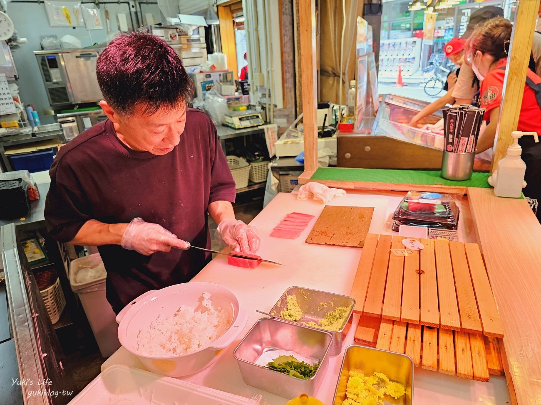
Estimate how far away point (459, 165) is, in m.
1.936
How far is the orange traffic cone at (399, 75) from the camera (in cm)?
354.5
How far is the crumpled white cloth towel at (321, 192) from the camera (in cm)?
200.8
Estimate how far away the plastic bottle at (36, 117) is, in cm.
506.6
